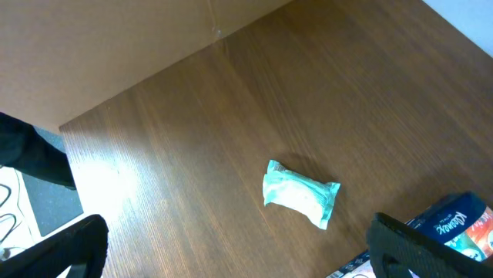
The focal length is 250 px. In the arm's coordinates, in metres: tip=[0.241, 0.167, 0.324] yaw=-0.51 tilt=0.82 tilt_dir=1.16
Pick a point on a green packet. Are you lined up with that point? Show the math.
Green packet: pixel (291, 190)
Going straight down, the gripper lands at: (266, 232)
Error right in the picture ≈ 0.041 m
Error up in the picture ≈ 0.062 m
Picture right, in the arm's axes = (cos(yaw), sin(yaw)) = (cos(-0.51), sin(-0.51)) = (0.873, -0.488)
Picture up, in the arm's axes = (-sin(yaw), cos(yaw)) = (0.488, 0.873)
Move = error right × picture right + error up × picture up = 0.041 × (0.873, -0.488) + 0.062 × (0.488, 0.873) = (0.066, 0.034) m
New position = tip + move = (0.241, 0.167) + (0.066, 0.034) = (0.307, 0.201) m
Length of the move = √(0.066² + 0.034²) = 0.074 m
Lined up (within 0.02 m)? 0.074 ≥ 0.02, so no
